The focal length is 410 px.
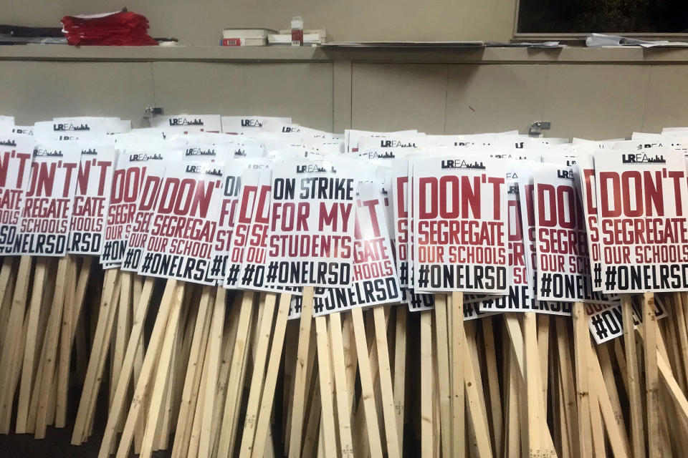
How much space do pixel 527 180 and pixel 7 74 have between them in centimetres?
265

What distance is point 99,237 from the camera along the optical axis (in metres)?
1.64

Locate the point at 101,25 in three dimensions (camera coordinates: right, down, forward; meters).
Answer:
(-1.26, -1.06, 2.14)

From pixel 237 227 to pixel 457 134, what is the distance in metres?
1.29

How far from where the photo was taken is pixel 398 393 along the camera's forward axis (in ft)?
4.73

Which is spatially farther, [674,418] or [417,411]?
[417,411]

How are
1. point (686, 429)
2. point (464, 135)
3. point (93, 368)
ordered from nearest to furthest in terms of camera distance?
point (686, 429) → point (93, 368) → point (464, 135)

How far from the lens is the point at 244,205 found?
145cm

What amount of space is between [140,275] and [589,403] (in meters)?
1.60

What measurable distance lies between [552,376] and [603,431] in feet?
0.80

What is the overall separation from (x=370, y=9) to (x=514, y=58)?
96 centimetres

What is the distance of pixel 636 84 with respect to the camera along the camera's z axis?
6.56 feet

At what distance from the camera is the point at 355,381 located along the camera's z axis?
1.54 m

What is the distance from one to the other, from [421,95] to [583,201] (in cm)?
105

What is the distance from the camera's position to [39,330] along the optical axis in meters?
1.73

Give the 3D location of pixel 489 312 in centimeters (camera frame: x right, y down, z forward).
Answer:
(48, 28, 136)

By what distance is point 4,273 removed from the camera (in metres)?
1.71

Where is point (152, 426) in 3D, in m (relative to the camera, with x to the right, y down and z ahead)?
(-0.63, 0.65, 1.36)

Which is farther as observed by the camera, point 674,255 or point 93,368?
point 93,368

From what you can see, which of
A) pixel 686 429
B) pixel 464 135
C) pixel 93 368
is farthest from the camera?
pixel 464 135

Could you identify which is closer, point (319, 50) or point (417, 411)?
point (417, 411)

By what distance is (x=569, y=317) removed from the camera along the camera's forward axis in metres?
1.43

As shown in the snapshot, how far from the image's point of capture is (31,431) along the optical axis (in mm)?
1693
